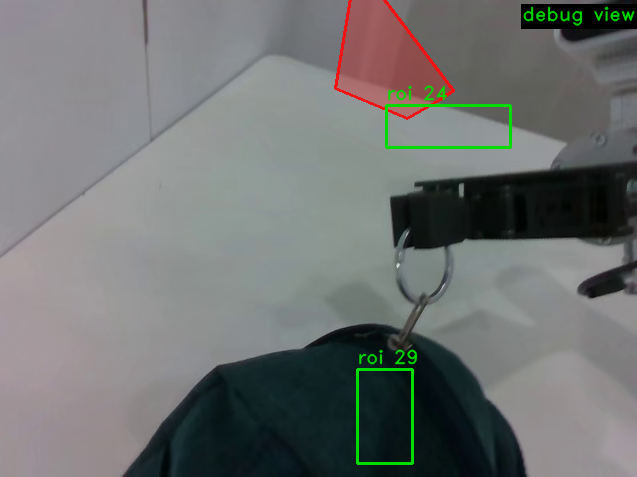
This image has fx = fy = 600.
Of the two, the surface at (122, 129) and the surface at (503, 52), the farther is the surface at (503, 52).
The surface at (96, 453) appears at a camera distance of 35.9 centimeters.
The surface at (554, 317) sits 49.8 centimeters from the camera.
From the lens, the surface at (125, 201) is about 53.0 centimeters away.
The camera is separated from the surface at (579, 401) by 43.7 centimeters.
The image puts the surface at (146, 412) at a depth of 38.3 centimeters.
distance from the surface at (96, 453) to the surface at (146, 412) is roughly 3.7 centimeters
